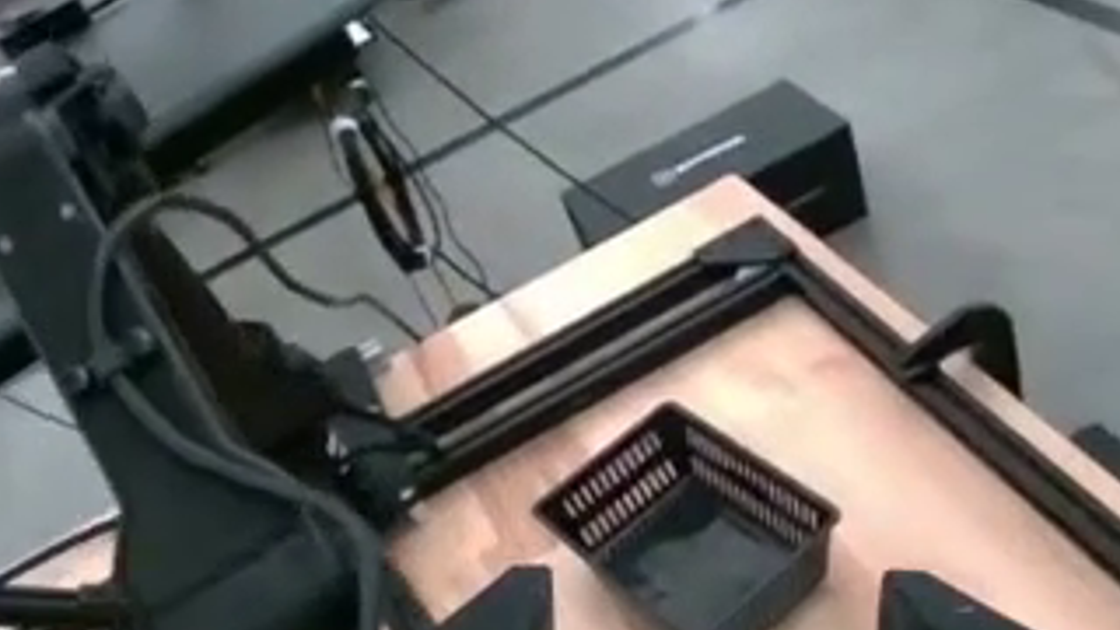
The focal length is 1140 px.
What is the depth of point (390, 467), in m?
0.786
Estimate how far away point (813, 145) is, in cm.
216.3
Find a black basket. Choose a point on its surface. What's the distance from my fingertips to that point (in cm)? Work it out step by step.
Where the fingertips would meet: pixel (719, 612), depth ≈ 10.9 cm
Black basket: pixel (691, 523), depth ≈ 70.8 cm
Forward = object depth − fingertip depth = 70.8 − 10.9 = 59.9 cm
Right of the fingertips ≈ 4.0 cm
Down from the fingertips ≈ 4.7 cm
Distance = √(forward² + right² + down²) = √(59.9² + 4.0² + 4.7²) = 60.2 cm
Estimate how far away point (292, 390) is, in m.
0.699
